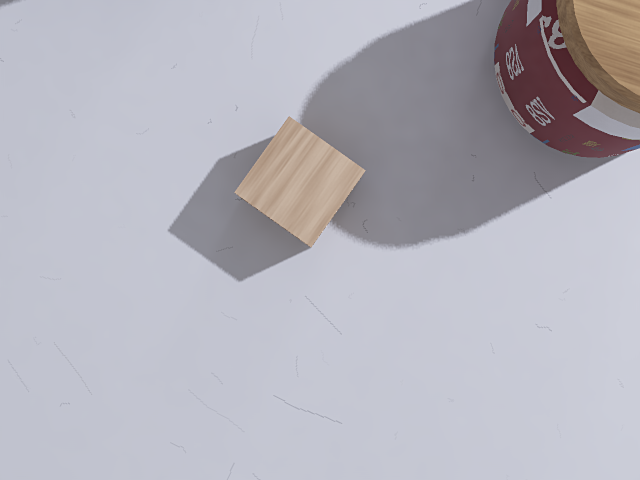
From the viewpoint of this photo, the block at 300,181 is 395 millimetres away.
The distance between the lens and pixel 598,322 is 434 millimetres.
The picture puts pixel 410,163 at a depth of 435 millimetres.
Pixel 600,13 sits 321 millimetres from the camera.
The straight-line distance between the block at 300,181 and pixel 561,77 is 112 millimetres.
